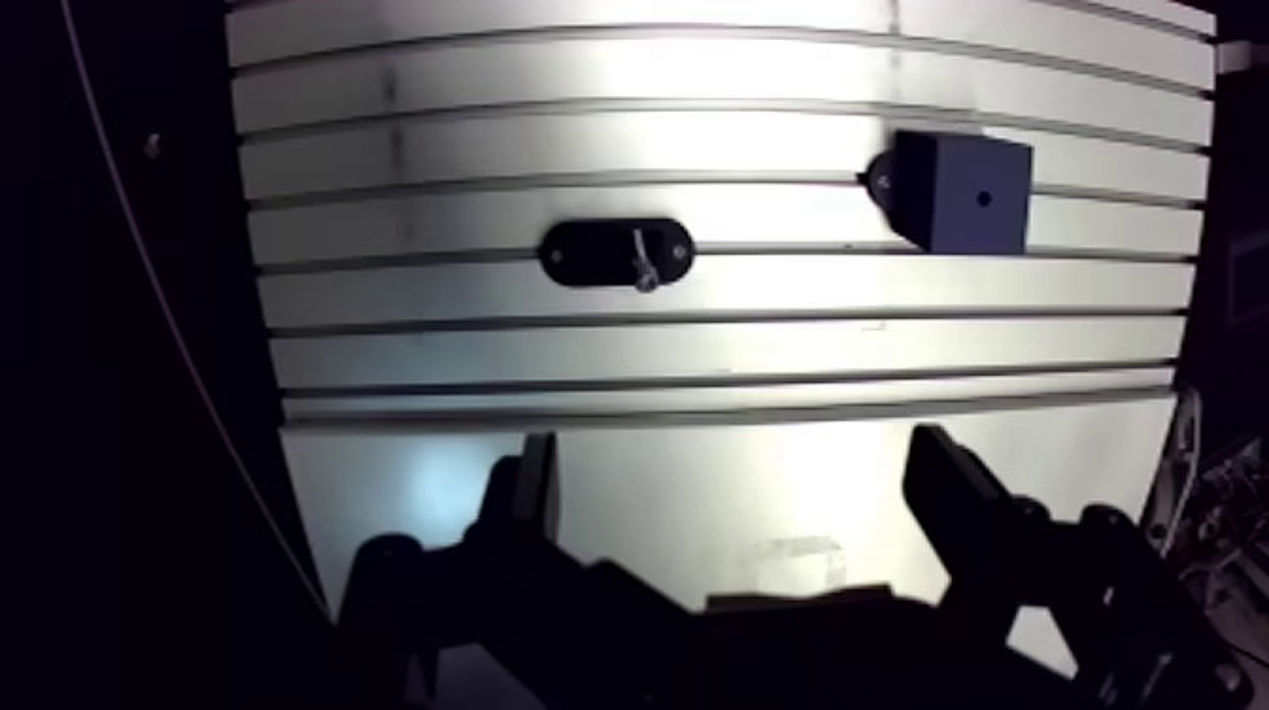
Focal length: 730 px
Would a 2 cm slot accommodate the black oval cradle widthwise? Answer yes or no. No
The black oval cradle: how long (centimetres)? 10.8 cm
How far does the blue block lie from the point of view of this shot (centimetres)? 40.6 cm
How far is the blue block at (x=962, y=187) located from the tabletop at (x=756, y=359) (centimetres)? 19.6 cm
